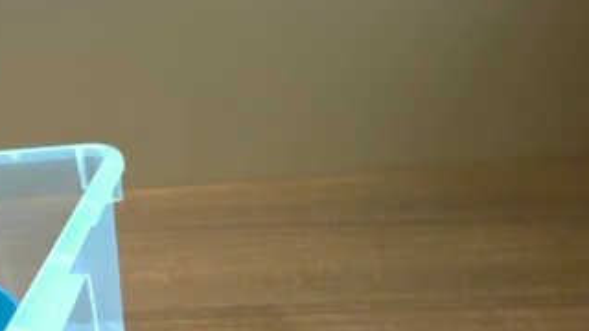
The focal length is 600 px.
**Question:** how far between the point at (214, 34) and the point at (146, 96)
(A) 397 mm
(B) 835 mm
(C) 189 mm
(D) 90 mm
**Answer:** D

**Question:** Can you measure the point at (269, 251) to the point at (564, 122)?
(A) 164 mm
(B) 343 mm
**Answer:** B

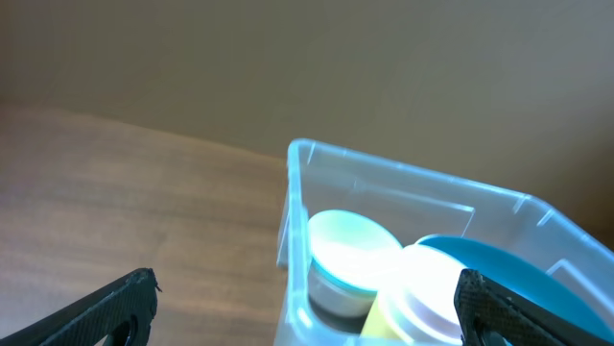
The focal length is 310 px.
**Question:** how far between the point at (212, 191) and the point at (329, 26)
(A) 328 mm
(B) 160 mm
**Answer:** A

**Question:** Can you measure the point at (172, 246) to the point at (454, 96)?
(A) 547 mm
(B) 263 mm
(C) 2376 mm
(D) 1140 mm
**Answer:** A

